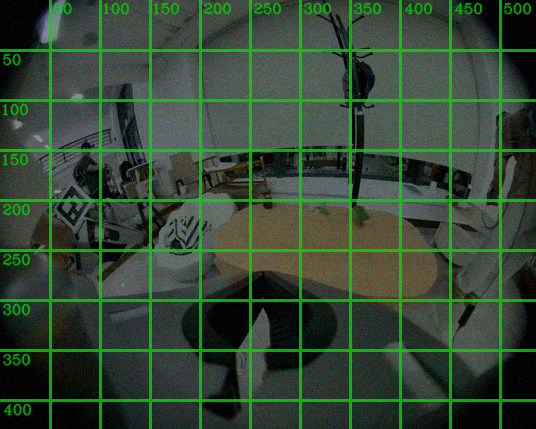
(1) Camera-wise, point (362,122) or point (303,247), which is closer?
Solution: Point (303,247)
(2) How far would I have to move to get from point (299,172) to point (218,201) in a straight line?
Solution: About 39in
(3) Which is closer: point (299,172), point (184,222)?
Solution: Point (184,222)
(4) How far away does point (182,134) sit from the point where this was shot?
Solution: About 61in
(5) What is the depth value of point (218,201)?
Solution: About 44in
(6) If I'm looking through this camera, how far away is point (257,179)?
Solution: About 65in
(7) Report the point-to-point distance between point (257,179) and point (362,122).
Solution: About 51in
